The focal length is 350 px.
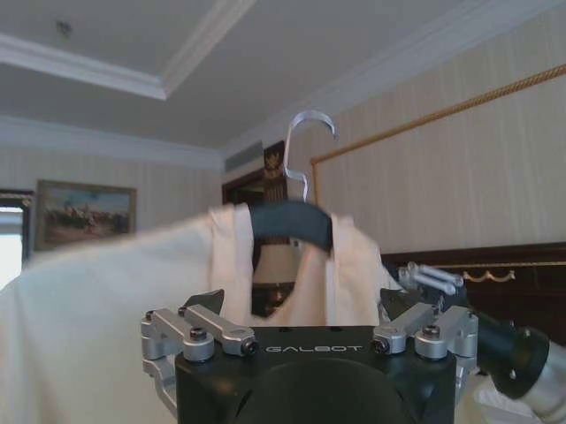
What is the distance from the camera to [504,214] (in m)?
1.738

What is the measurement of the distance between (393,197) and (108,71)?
2.137 metres

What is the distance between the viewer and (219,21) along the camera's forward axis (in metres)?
1.965

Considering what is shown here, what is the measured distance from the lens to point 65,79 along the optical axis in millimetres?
2313

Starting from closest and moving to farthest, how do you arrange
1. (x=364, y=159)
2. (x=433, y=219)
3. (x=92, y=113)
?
(x=433, y=219), (x=364, y=159), (x=92, y=113)

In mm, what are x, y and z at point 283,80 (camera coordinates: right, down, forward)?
(-11, -1002, 2559)

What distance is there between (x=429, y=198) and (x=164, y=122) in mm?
2358

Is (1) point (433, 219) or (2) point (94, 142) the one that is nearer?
(1) point (433, 219)

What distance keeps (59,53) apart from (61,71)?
11.1 cm

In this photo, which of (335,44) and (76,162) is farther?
(76,162)

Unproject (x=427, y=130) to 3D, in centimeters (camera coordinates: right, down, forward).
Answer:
(85.1, -51.7, 207.1)

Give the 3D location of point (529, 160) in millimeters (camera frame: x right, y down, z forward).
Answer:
(1175, -272, 1664)

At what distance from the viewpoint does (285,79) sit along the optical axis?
8.353ft

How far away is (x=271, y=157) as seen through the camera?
3225mm

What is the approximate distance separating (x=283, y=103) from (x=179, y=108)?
0.863 metres

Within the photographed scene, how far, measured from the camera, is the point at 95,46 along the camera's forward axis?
218.8 cm

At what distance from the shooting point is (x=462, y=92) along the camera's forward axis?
75.56 inches

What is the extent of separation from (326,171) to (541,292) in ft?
5.163

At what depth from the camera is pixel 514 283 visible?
1652mm

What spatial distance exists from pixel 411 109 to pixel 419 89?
12.0 cm

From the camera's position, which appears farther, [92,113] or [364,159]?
[92,113]

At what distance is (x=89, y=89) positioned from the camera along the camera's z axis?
247.8 centimetres

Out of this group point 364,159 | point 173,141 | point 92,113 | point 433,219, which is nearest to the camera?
point 433,219
